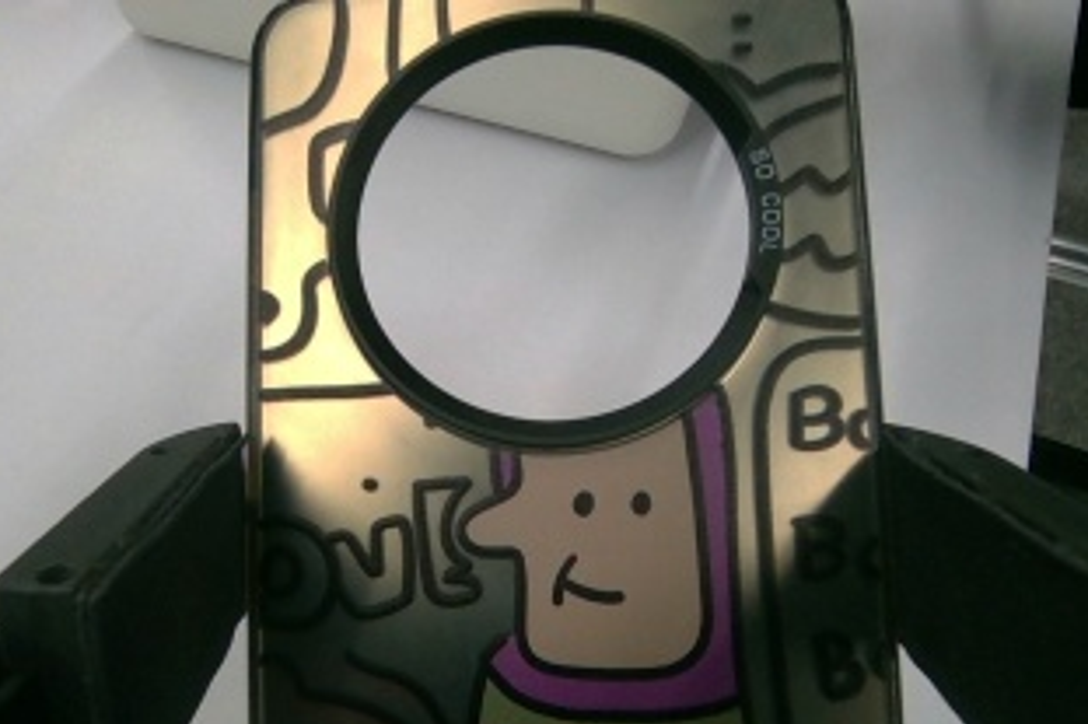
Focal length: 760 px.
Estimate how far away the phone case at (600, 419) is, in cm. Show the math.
Actual size ≈ 6.8 cm
Opposite edges: (253, 419), (876, 419)
Apparent size = 876 − 253 = 623 px
Distance = focal length × actual size / apparent size = 760 × 6.8 / 623 = 8.3 cm
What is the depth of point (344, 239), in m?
0.087
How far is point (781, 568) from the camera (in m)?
0.080
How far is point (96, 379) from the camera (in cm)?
24.9
